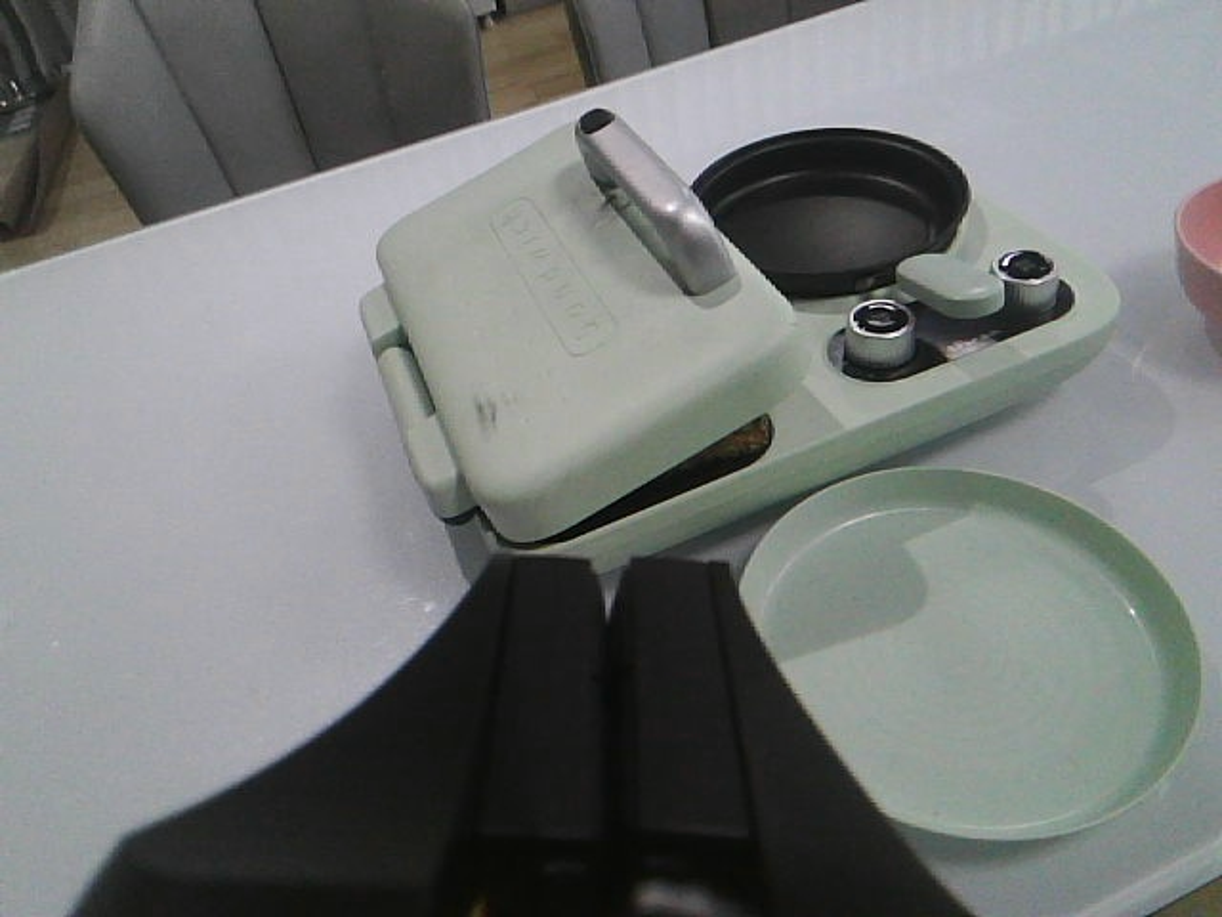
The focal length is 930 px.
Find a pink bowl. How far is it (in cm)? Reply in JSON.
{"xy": [1194, 239], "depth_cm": 53.5}
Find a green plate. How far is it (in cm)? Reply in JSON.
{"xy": [982, 644], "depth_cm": 40.9}
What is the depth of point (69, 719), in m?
0.46
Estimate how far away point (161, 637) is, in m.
0.49
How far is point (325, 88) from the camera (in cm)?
125.4
